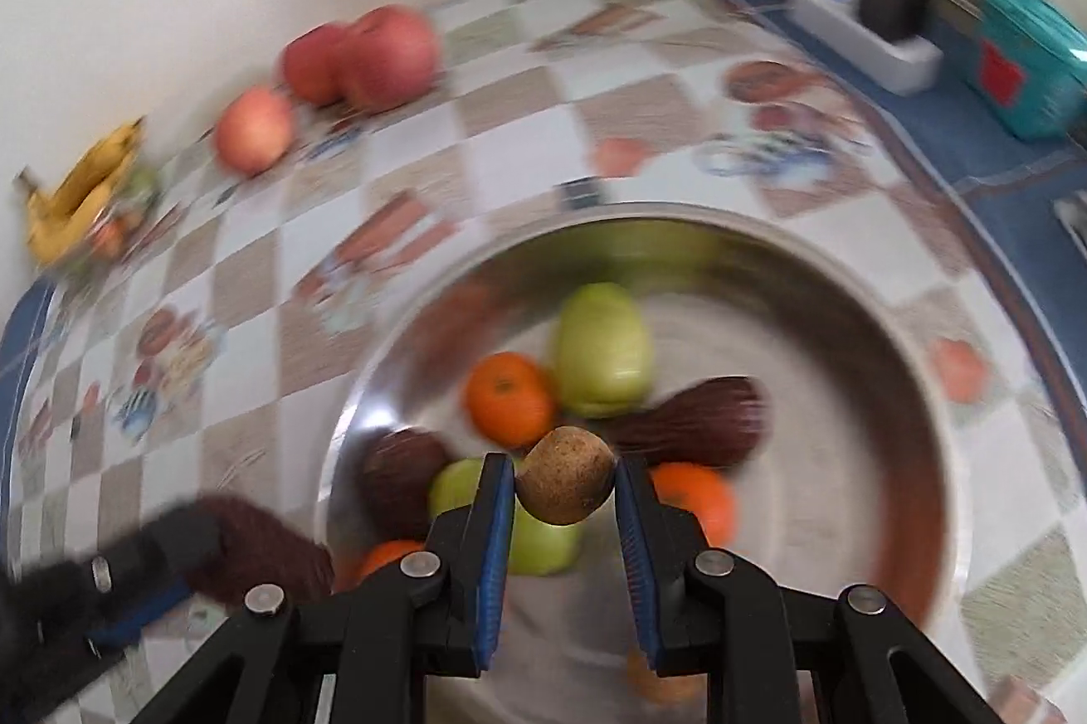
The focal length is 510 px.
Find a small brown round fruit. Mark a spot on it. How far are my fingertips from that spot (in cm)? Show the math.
Where the fingertips would meet: at (563, 478), depth ~ 12.9 cm
Small brown round fruit: at (562, 480), depth ~ 11.3 cm
Forward = object depth - fingertip depth = 11.3 - 12.9 = -1.6 cm
Right of the fingertips ~ 0.0 cm
Down from the fingertips ~ -0.4 cm
Total distance = sqrt(forward**2 + right**2 + down**2) = sqrt((-1.6)**2 + 0.0**2 + (-0.4)**2) = 1.6 cm
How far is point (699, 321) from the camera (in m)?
0.202
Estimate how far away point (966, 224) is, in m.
0.189
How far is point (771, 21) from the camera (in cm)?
30.3
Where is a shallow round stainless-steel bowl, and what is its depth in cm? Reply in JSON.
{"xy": [849, 492], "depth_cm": 15.6}
